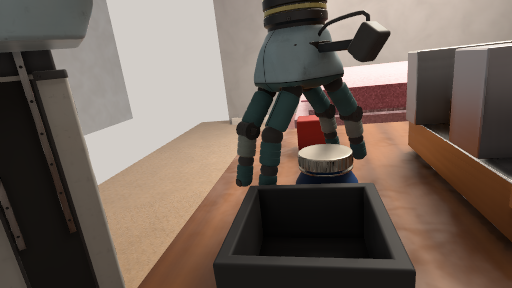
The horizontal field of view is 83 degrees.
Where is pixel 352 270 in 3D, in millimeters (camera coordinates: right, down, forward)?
(46, 61, 140)

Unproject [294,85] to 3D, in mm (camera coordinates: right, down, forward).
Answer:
(33, -50, 250)

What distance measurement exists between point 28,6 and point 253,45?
389.7 centimetres

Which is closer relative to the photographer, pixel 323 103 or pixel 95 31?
pixel 323 103

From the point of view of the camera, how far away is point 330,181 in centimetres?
24.2

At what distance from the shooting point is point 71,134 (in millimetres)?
567

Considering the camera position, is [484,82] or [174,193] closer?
[484,82]

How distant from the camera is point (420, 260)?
228 millimetres

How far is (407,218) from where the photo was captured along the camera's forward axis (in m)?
0.28

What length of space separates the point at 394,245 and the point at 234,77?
4234mm

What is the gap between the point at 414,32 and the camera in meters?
3.67

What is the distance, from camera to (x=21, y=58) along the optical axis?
503mm

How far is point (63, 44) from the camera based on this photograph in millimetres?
455

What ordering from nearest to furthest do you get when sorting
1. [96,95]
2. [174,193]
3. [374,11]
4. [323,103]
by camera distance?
[323,103], [174,193], [374,11], [96,95]

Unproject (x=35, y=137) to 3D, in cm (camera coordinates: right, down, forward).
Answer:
(-40.6, -1.2, 53.6)

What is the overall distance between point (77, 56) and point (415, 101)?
223.76 inches

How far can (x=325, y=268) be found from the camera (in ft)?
0.47

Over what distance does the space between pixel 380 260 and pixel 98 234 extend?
0.64 metres

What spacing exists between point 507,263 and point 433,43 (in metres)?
4.23

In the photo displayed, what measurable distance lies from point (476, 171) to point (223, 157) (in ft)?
8.85

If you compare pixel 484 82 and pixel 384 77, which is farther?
pixel 384 77

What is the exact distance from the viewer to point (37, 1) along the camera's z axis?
0.37 m

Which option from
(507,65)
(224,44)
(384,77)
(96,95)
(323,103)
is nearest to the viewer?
(507,65)
